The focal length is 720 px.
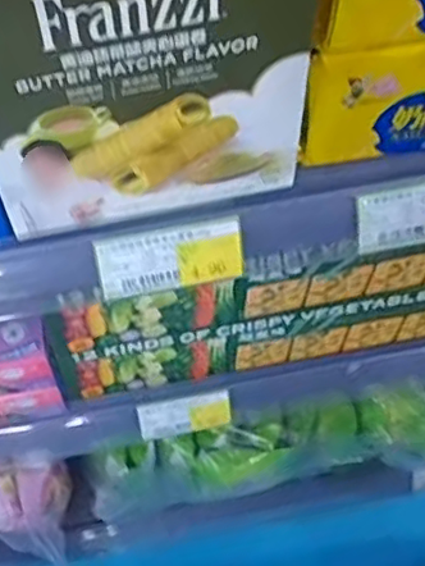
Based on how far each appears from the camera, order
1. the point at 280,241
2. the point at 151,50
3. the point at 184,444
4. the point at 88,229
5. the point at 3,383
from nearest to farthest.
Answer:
the point at 151,50, the point at 88,229, the point at 280,241, the point at 3,383, the point at 184,444

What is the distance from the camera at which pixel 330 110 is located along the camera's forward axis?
1.292 ft

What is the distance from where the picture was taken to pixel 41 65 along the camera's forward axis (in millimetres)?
302

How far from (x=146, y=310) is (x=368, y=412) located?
0.335 meters

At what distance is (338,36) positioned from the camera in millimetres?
351

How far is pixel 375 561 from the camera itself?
999 mm

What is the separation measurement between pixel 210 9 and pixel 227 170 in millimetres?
99

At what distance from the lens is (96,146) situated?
1.139 feet

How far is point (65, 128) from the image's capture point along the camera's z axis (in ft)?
1.093

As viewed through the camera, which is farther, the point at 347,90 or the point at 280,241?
the point at 280,241

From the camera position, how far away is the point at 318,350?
654 millimetres

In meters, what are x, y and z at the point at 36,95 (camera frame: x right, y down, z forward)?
(-0.077, -0.082, 0.314)

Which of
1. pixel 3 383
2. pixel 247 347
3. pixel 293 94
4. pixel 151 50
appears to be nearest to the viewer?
pixel 151 50

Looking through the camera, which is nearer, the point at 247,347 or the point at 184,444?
the point at 247,347

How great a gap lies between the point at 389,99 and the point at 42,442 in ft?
1.650

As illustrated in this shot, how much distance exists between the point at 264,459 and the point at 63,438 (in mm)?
208

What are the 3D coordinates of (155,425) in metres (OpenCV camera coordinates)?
(-0.052, 0.130, 0.654)

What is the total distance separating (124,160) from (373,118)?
14.1 centimetres

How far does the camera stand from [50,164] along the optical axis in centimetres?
35.2

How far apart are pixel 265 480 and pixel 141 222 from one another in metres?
0.481

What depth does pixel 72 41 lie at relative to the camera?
0.972 ft

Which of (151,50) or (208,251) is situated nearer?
(151,50)

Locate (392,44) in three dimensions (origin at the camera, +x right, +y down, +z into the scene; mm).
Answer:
(86, -115, 363)
